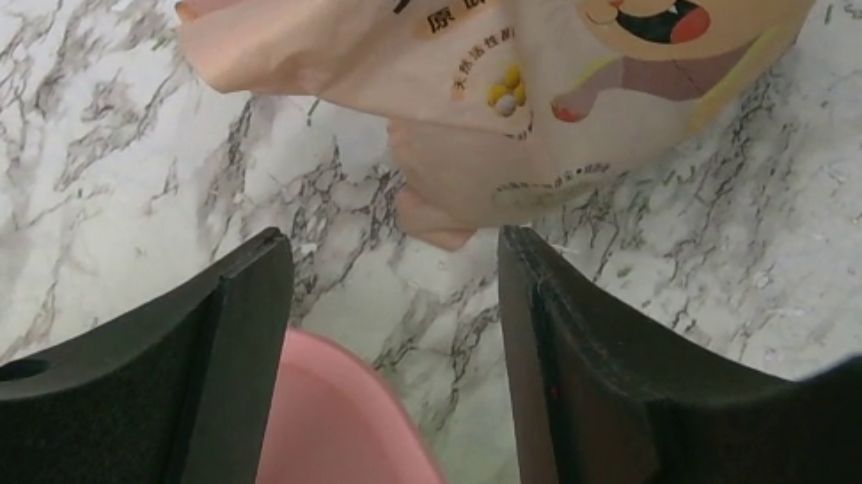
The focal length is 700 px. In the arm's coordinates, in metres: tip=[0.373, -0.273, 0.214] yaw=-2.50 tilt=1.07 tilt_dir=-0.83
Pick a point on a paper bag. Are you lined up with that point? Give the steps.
Paper bag: at (552, 23)
Going straight down, the gripper lands at: (484, 269)
Gap right in the image ≈ 0.036 m
Gap up in the image ≈ 0.075 m
Image right, in the arm's axes = (cos(yaw), sin(yaw)) = (cos(-2.50), sin(-2.50)) = (-0.801, -0.598)
Image up, in the arm's axes = (-sin(yaw), cos(yaw)) = (0.598, -0.801)
Move = gap right · image right + gap up · image up = 0.036 · (-0.801, -0.598) + 0.075 · (0.598, -0.801) = (0.016, -0.082) m
Target = tip + move = (0.373, -0.273) + (0.016, -0.082) = (0.389, -0.355) m
Length of the move = √(0.016² + (-0.082)²) = 0.084 m
Lined up (within 0.02 m)? 0.084 ≥ 0.02, so no
